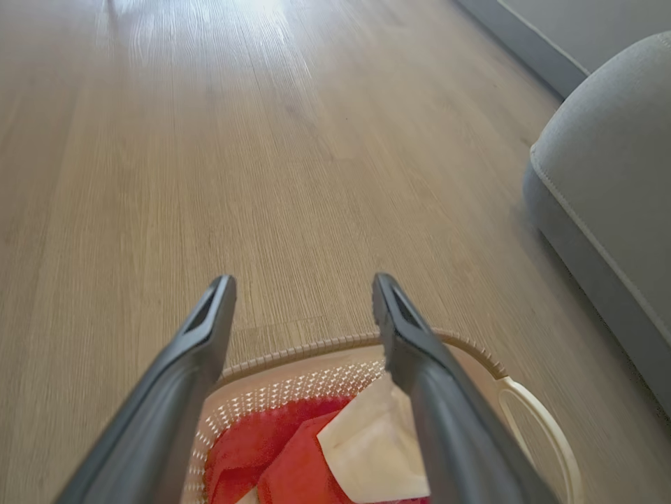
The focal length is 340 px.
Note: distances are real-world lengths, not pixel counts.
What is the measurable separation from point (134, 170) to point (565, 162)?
685 mm

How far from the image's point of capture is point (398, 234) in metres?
0.59

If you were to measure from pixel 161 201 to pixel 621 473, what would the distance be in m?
0.74

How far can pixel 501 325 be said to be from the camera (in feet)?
1.71

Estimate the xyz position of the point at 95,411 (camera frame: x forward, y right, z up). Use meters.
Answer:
(0.364, -0.265, -0.176)

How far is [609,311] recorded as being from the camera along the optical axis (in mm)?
496

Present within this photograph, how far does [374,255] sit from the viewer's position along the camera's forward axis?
1.822ft

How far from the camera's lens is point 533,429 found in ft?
0.94

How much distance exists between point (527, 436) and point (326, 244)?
13.87 inches

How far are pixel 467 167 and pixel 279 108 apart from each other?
42.3 centimetres

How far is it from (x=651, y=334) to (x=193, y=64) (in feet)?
3.22

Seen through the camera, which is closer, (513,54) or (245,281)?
(245,281)

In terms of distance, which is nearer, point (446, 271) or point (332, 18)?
point (446, 271)

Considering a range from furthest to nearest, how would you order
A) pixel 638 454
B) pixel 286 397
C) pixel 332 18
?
pixel 332 18 → pixel 638 454 → pixel 286 397

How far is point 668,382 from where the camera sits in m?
0.43

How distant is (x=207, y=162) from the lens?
0.61 meters

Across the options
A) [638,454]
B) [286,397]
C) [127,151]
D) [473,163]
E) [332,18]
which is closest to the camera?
[286,397]

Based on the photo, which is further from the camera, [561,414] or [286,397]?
[561,414]

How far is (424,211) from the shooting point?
2.077ft

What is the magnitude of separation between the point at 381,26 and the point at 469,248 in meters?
0.87

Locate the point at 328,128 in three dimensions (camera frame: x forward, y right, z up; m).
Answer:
(0.730, -0.015, 0.266)

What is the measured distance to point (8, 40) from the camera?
2.356 feet

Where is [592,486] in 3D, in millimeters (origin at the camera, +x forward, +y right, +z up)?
(417, 305, -278)
